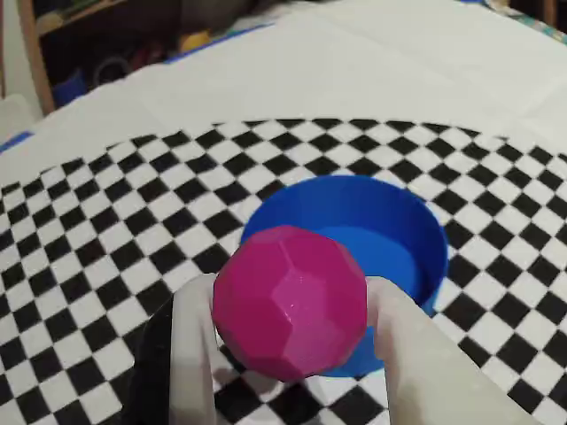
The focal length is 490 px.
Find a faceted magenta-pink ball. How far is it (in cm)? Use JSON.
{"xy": [290, 297], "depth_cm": 10.5}
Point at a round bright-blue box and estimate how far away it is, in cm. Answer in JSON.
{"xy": [383, 223], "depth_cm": 28.0}
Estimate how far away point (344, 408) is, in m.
0.211
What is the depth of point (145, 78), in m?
0.437
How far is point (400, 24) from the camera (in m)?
0.515
